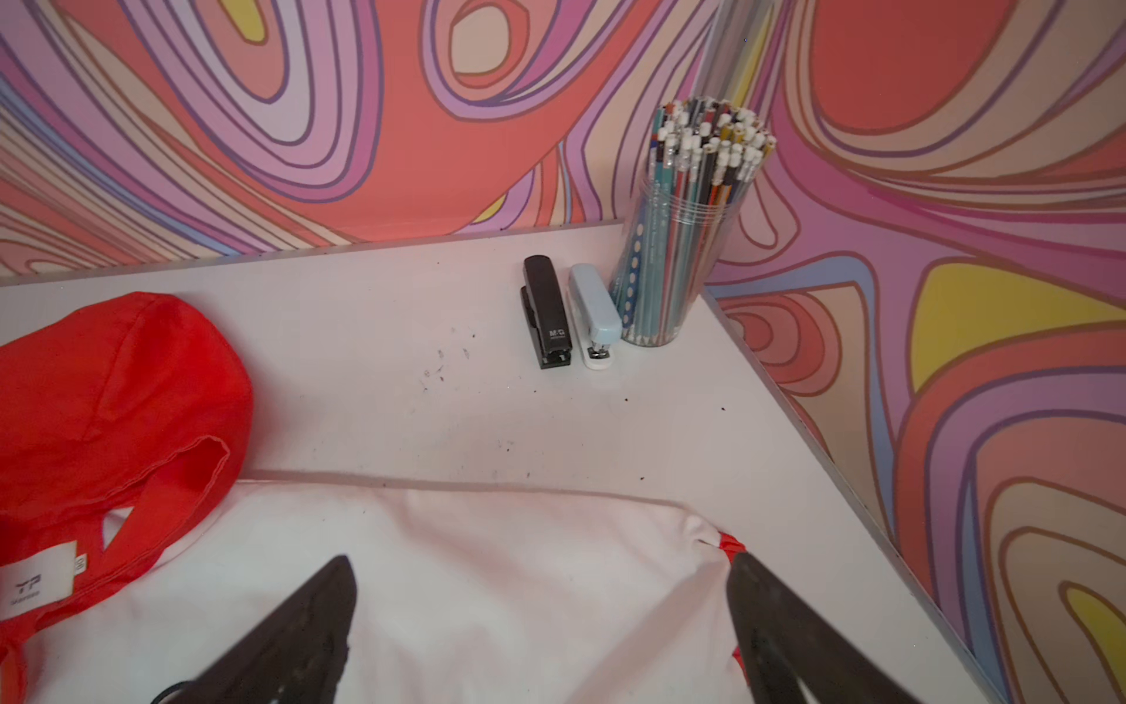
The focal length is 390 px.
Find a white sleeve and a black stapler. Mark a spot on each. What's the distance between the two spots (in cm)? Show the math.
White sleeve: at (487, 549), depth ≈ 27.4 cm
Black stapler: at (546, 316), depth ≈ 36.5 cm
Difference across the image ≈ 16.4 cm
Depth difference = 36.5 - 27.4 = 9.1 cm
Total distance = √(difference across the image² + depth difference²) = √(16.4² + 9.1²) = 18.8 cm
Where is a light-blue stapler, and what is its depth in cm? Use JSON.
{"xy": [593, 319], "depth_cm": 35.8}
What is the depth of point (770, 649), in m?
0.079
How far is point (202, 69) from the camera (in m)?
0.337
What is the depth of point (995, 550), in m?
0.263
